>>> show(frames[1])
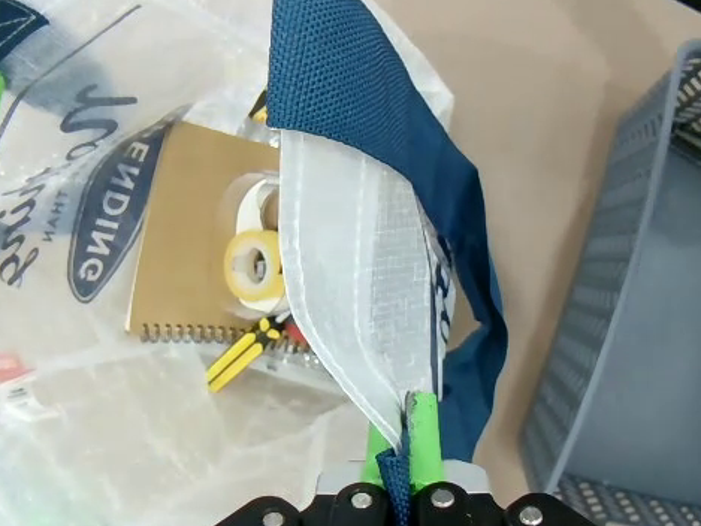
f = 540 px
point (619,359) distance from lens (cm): 37.0
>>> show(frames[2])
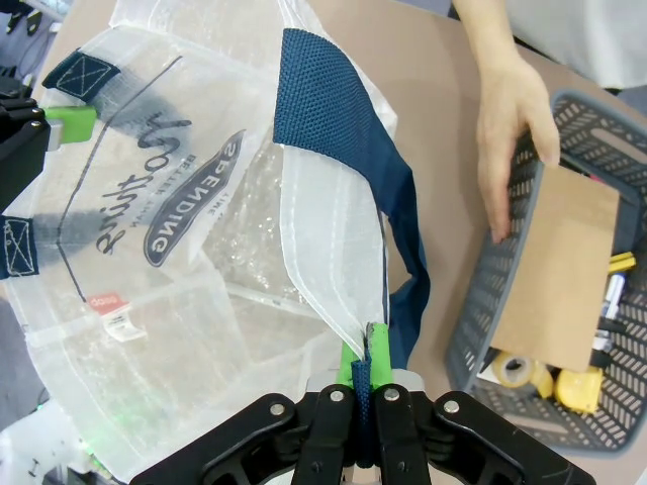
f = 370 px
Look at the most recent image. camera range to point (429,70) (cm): 39.1
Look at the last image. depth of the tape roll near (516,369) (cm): 37.6
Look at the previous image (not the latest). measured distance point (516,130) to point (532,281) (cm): 11.3
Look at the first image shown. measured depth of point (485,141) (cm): 38.2
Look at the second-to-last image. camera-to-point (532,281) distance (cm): 38.3
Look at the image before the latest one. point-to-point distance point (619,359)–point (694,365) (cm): 7.7
